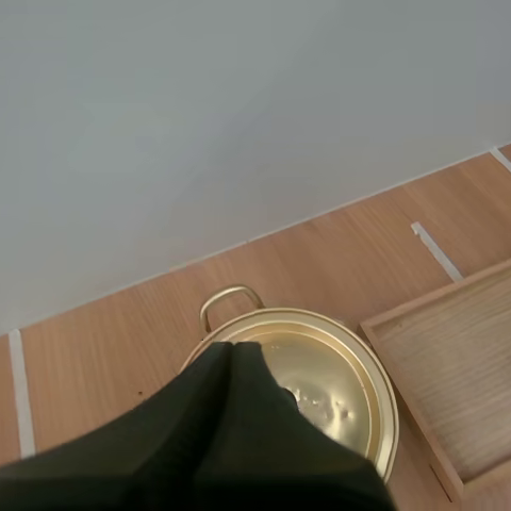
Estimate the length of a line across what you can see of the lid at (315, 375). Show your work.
True size ≈ 17.3 cm
Edge pixels: (199, 312), (398, 421)
Apparent size = √((398 − 199)² + (421 − 312)²) = 227 px
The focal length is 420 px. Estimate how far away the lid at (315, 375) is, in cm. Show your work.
Depth = focal length × true size ÷ apparent size = 420 × 17.3 ÷ 227 = 32.0 cm
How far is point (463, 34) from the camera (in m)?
0.354
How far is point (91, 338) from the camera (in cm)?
42.3
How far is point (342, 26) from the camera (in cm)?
29.7
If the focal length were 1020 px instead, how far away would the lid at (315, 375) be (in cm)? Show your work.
Depth = focal length × true size ÷ apparent size = 1020 × 17.3 ÷ 227 = 77.7 cm
